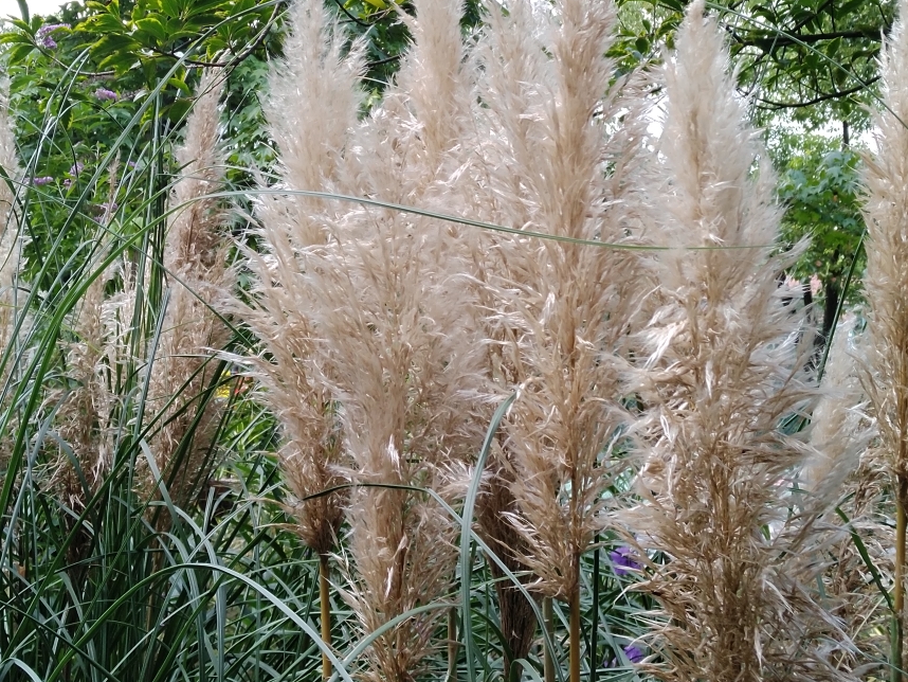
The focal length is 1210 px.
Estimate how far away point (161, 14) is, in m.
1.89
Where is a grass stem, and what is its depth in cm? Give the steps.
Pixel: (325, 617)
Edge pixels: (324, 553), (326, 681)
Size in the image = √((326 - 324)² + (681 - 553)²) = 128 px
Physical size ≈ 13.1 cm
Depth = focal length × physical size / size in the image = 1210 × 13.1 / 128 = 123.8 cm
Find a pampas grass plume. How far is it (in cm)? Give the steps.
Pixel: (189, 303)
Edge pixels: (179, 504), (207, 72)
Size in the image = √((207 - 179)² + (504 - 72)²) = 433 px
Physical size ≈ 53.7 cm
Depth = focal length × physical size / size in the image = 1210 × 53.7 / 433 = 150.1 cm
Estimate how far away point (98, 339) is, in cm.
158.6
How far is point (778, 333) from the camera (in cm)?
102.2
